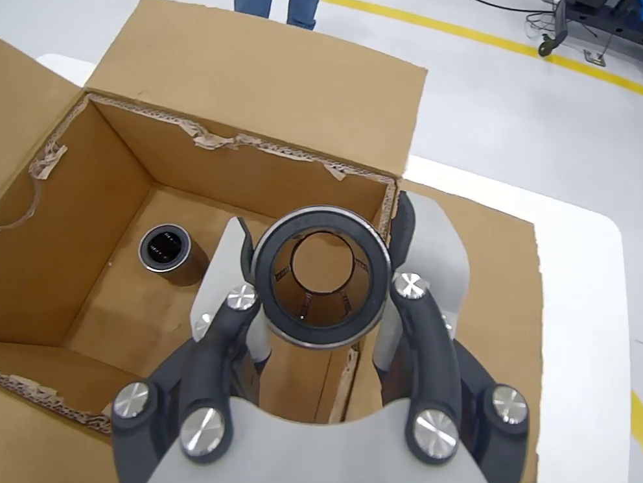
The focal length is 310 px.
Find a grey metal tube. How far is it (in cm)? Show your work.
Pixel: (321, 334)
Edges: (296, 210), (350, 344)
Size in pixels = sqrt((350 - 296)^2 + (344 - 210)^2) = 144 px
Real size: about 4.9 cm
Depth = focal length * real size / size in pixels = 310 * 4.9 / 144 = 10.5 cm
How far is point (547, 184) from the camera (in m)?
1.25
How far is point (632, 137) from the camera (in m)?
1.40
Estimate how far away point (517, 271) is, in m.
0.23
